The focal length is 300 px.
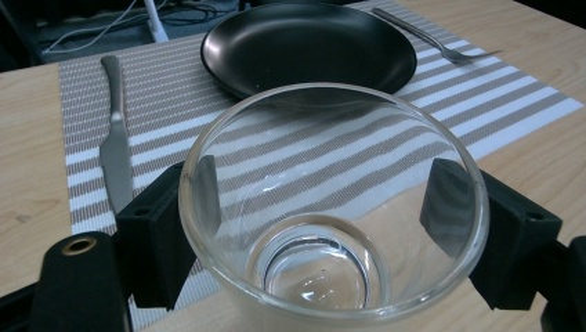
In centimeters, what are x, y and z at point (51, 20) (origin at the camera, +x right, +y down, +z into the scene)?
(-121.0, -73.3, 149.4)

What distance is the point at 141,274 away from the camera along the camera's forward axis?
0.07 meters

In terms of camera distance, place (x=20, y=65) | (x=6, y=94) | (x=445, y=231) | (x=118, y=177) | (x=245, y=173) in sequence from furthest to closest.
(x=20, y=65)
(x=6, y=94)
(x=118, y=177)
(x=245, y=173)
(x=445, y=231)

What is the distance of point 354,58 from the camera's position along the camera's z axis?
0.32 m

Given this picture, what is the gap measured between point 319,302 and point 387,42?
291mm

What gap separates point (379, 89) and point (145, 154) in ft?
0.68

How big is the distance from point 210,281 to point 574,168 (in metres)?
0.29

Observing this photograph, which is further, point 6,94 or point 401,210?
point 6,94

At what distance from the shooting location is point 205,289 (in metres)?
0.17

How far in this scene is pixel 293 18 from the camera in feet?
1.17

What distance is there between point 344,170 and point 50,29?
1926 mm

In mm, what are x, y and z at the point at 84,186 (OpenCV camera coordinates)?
(-148, 14, 212)

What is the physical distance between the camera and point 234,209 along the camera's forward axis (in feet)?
0.38

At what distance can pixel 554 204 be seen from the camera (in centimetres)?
21.4

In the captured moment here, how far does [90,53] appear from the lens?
1370mm

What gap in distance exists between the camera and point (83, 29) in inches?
58.46

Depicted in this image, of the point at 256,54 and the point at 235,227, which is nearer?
the point at 235,227
